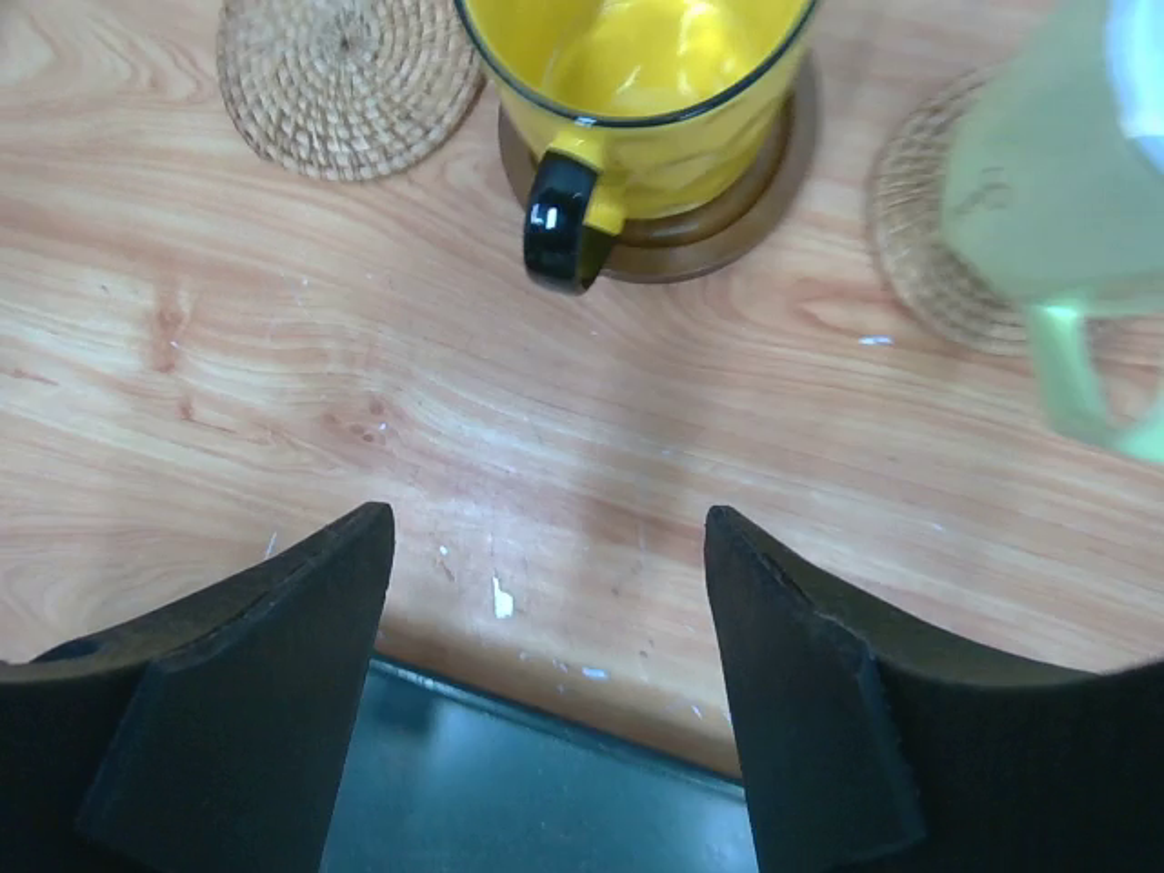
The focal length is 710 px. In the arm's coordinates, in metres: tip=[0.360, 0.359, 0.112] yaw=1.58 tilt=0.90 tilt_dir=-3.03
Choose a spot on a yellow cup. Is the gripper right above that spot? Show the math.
Yellow cup: pixel (668, 131)
Where the gripper would land: (596, 493)
Offset right in the picture ≈ 0.026 m
Offset up in the picture ≈ 0.088 m
Picture right, in the arm's axes = (cos(yaw), sin(yaw)) = (cos(1.58), sin(1.58)) = (-0.009, 1.000)
Picture up, in the arm's axes = (-sin(yaw), cos(yaw)) = (-1.000, -0.009)
Move = offset right × picture right + offset up × picture up = 0.026 × (-0.009, 1.000) + 0.088 × (-1.000, -0.009) = (-0.088, 0.025) m
Target = tip + move = (0.360, 0.359) + (-0.088, 0.025) = (0.272, 0.384) m
Length of the move = √((-0.088)² + 0.025²) = 0.091 m
Lined up (within 0.02 m)? 0.091 ≥ 0.02, so no
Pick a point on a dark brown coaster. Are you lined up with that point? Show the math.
Dark brown coaster: pixel (701, 240)
Where the gripper would land: (596, 493)
Offset right in the picture ≈ 0.037 m
Offset up in the picture ≈ 0.087 m
Picture right, in the arm's axes = (cos(yaw), sin(yaw)) = (cos(1.58), sin(1.58)) = (-0.009, 1.000)
Picture up, in the arm's axes = (-sin(yaw), cos(yaw)) = (-1.000, -0.009)
Move = offset right × picture right + offset up × picture up = 0.037 × (-0.009, 1.000) + 0.087 × (-1.000, -0.009) = (-0.087, 0.036) m
Target = tip + move = (0.360, 0.359) + (-0.087, 0.036) = (0.273, 0.395) m
Length of the move = √((-0.087)² + 0.036²) = 0.094 m
Lined up (within 0.02 m)? 0.094 ≥ 0.02, so no
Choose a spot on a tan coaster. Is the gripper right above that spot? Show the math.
Tan coaster: pixel (341, 90)
Where the gripper would land: (596, 493)
Offset right in the picture ≈ -0.095 m
Offset up in the picture ≈ 0.149 m
Picture right, in the arm's axes = (cos(yaw), sin(yaw)) = (cos(1.58), sin(1.58)) = (-0.009, 1.000)
Picture up, in the arm's axes = (-sin(yaw), cos(yaw)) = (-1.000, -0.009)
Move = offset right × picture right + offset up × picture up = -0.095 × (-0.009, 1.000) + 0.149 × (-1.000, -0.009) = (-0.148, -0.096) m
Target = tip + move = (0.360, 0.359) + (-0.148, -0.096) = (0.212, 0.263) m
Length of the move = √((-0.148)² + (-0.096)²) = 0.176 m
Lined up (within 0.02 m)? 0.176 ≥ 0.02, so no
